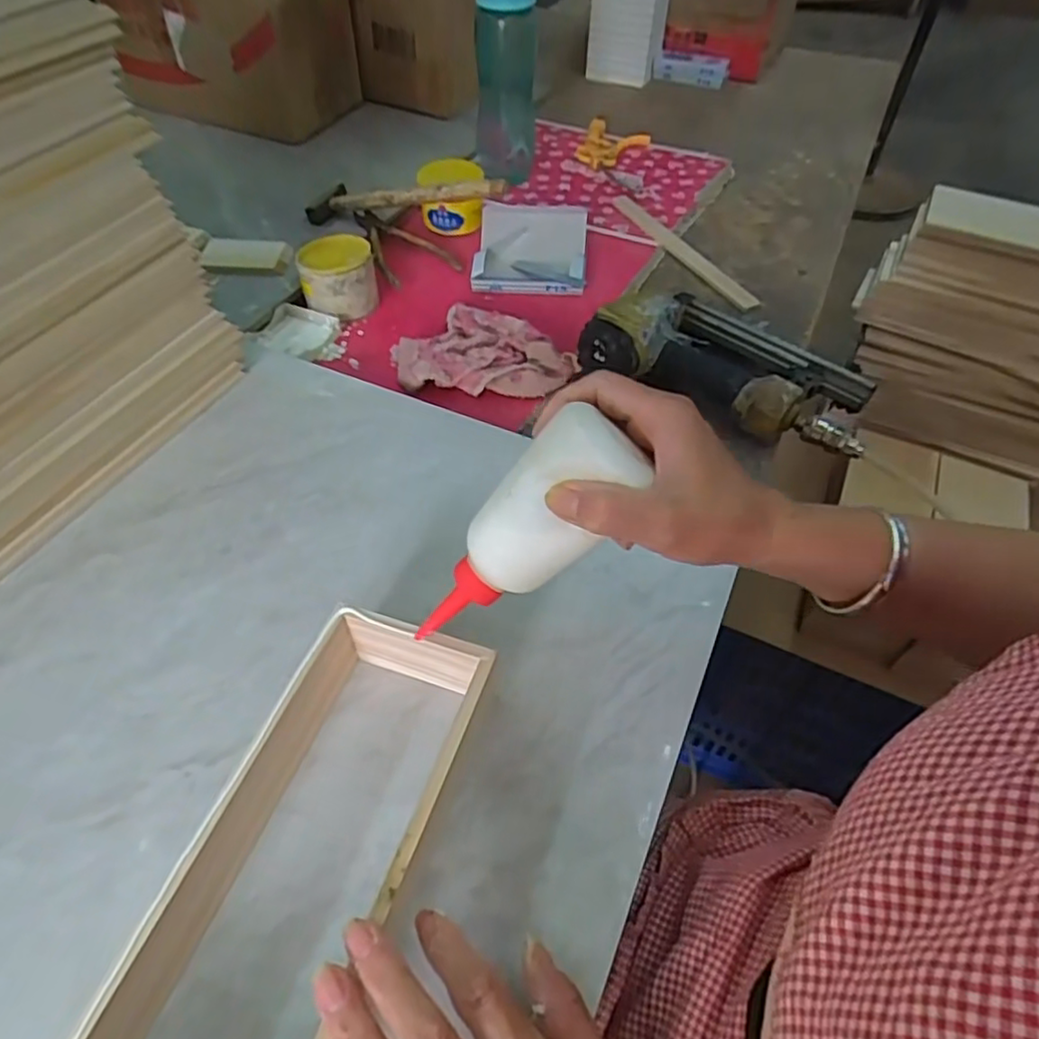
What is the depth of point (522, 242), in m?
0.738
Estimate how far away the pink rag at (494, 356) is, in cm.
64.5
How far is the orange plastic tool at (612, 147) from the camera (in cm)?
96.8
